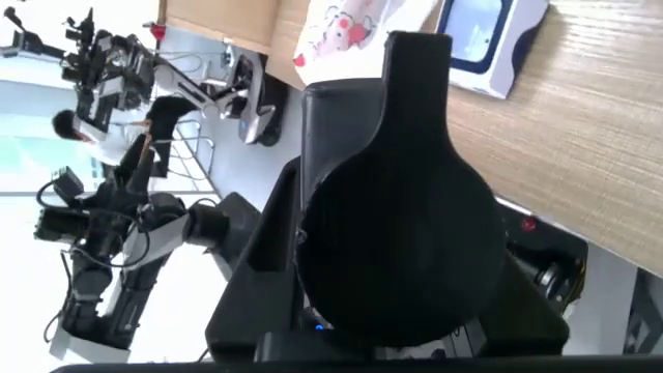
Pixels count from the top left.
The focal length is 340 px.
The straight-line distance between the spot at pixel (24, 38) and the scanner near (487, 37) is 207.7 cm.
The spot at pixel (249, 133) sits 210.2 cm from the camera.
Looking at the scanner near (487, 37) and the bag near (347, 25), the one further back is the bag.
